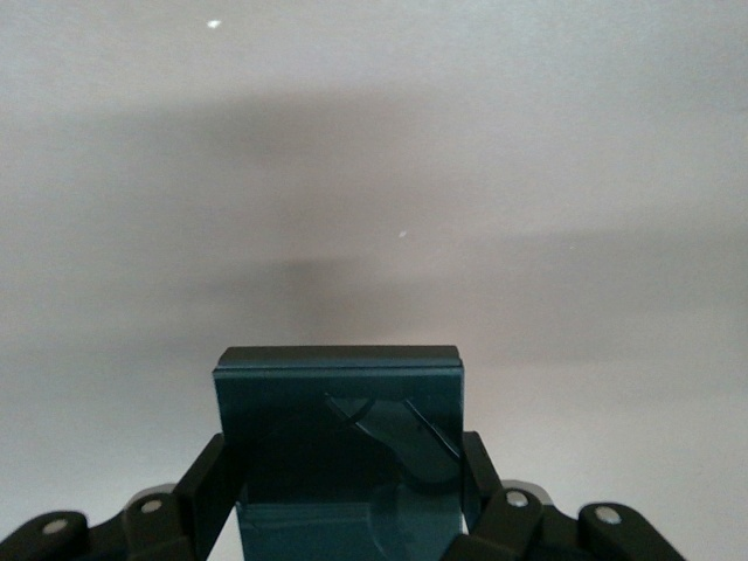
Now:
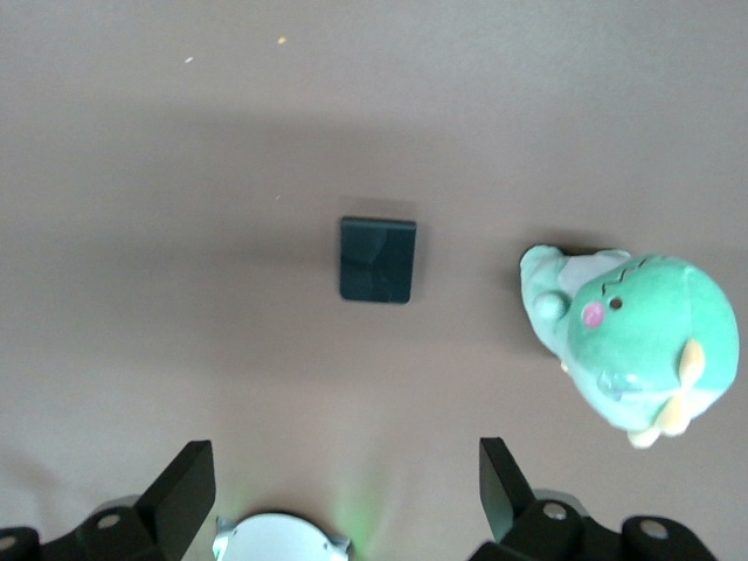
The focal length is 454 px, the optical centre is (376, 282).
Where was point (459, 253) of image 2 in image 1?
[713, 266]
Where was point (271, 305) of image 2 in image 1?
hidden
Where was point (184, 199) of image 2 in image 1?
[239, 273]
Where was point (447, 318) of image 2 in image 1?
[687, 369]
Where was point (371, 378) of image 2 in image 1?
[564, 471]
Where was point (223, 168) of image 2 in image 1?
[297, 210]
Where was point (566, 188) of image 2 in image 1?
out of view
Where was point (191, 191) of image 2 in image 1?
[248, 258]
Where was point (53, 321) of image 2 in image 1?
[81, 480]
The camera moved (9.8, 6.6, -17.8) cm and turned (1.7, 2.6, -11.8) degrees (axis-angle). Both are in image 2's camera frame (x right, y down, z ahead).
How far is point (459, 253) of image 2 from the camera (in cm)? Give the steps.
Same point in image 1: (713, 266)
Lens distortion: small
Without the rotation = (713, 266) rotated by (-1.7, -2.6, 11.8) degrees = (678, 345)
Shift in x = 678 - 459 = 219 px
Pixels from centre = 678 - 376 = 302 px
Depth = (focal length * move right - pixels from centre * move ahead) / shift = (454 * 9.8 - 302 * (-17.8)) / 219 = (4449.2 - (-5375.6)) / 219 = 9824.8 / 219 = 44.9 cm
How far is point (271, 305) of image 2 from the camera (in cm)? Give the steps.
Same point in image 1: hidden, so can't triangulate
Depth by eye ≈ 48.1 cm
